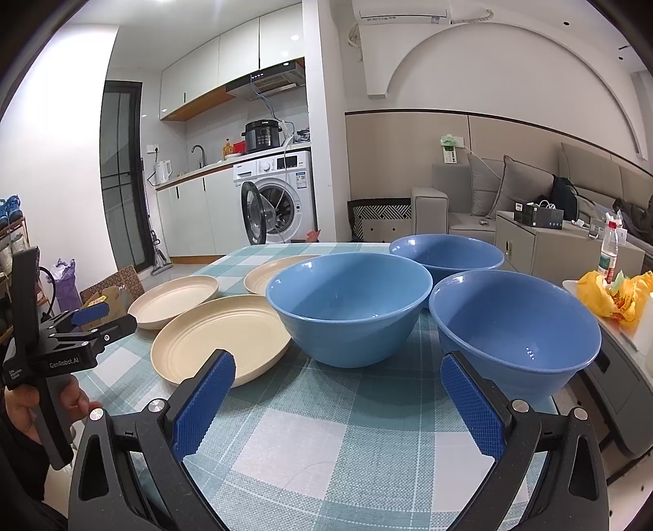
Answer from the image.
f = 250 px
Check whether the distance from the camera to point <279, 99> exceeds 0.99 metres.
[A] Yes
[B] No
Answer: [A]
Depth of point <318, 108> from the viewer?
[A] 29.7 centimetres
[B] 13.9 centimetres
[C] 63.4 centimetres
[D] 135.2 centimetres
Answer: [D]
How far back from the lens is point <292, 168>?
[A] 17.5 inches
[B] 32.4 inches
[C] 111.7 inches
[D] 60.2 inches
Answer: [D]
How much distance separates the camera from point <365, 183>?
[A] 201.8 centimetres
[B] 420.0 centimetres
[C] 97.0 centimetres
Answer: [A]
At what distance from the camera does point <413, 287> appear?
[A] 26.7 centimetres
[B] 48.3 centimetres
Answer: [A]
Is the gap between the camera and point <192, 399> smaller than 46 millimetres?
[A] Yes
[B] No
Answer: [B]
